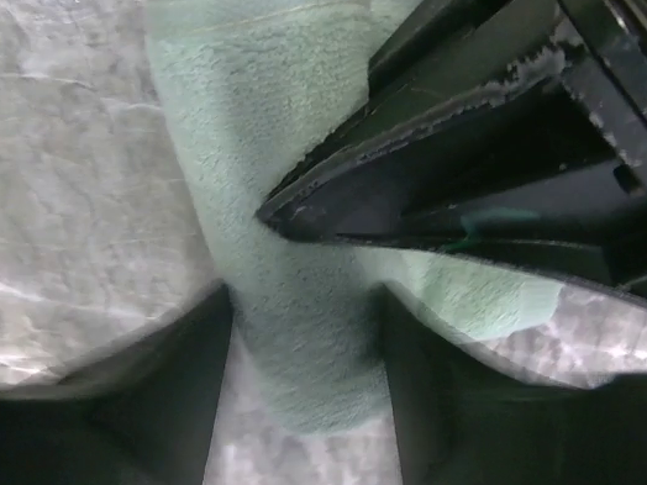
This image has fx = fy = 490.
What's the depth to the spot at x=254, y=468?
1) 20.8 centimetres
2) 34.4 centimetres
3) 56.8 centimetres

1

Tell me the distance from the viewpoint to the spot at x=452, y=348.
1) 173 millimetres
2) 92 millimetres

2

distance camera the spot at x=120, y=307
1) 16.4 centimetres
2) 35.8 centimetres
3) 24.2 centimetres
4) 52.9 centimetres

1

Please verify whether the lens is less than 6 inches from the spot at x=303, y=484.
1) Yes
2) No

2

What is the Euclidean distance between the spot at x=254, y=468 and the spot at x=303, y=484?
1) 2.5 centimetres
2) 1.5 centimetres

1

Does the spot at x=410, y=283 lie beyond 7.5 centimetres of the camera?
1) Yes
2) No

1

